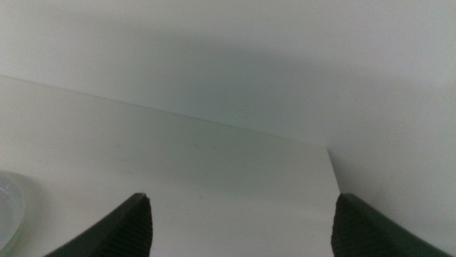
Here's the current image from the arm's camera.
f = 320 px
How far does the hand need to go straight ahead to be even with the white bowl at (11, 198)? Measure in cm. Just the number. 23.8
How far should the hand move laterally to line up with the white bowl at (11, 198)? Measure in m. 0.271 left
